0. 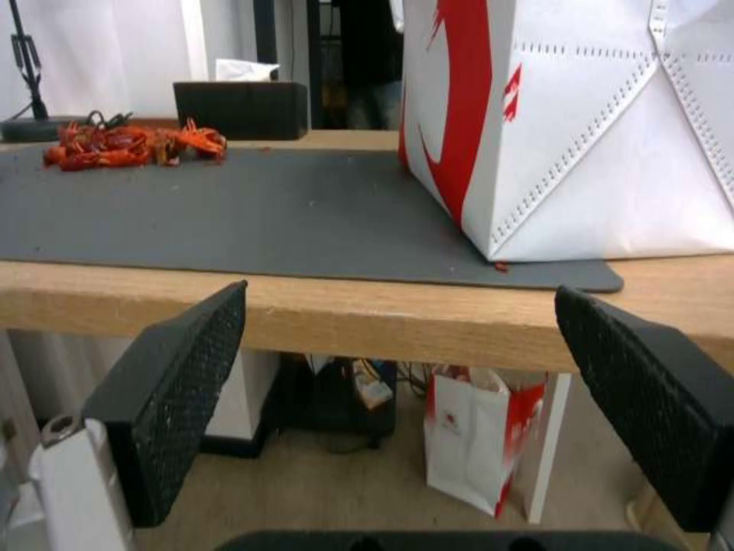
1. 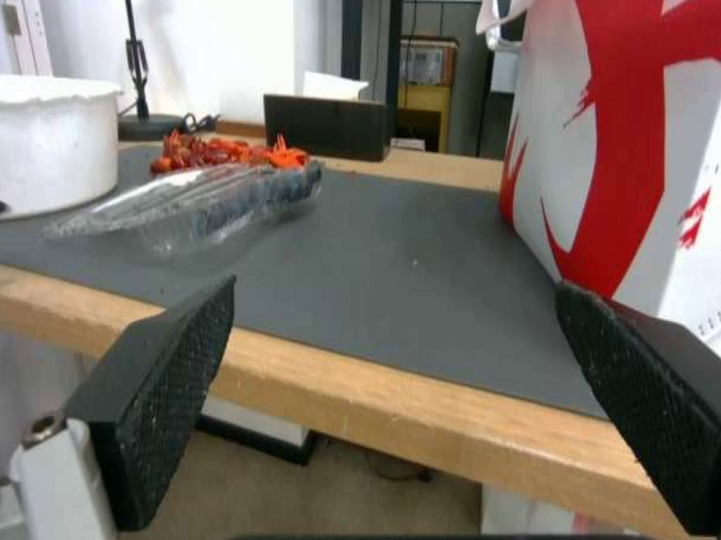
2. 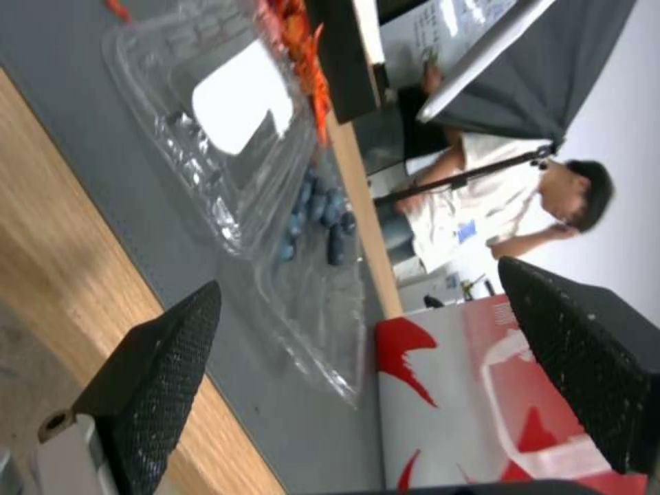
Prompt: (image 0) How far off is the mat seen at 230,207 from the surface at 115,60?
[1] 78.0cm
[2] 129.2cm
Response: 1

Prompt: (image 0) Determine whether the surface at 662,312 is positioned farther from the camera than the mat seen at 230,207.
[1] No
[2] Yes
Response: 1

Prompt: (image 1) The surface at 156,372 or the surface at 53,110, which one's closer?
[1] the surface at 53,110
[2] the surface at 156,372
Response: 2

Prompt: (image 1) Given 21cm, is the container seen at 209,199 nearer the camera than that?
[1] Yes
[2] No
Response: 2

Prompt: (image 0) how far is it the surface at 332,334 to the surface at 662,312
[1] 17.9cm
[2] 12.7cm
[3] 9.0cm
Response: 1

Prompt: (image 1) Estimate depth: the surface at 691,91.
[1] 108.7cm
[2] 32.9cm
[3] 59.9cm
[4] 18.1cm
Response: 4

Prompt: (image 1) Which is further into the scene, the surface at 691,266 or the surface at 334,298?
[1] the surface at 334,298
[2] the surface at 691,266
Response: 1

